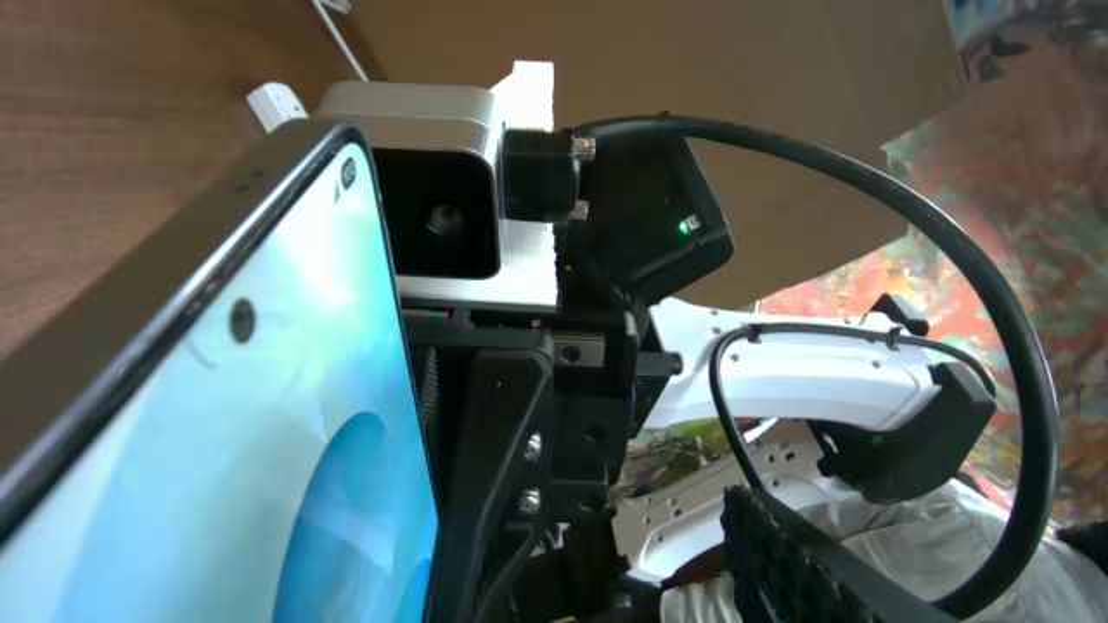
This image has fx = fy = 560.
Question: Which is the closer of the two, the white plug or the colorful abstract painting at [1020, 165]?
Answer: the white plug

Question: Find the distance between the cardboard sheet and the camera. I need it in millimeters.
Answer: approx. 818 millimetres

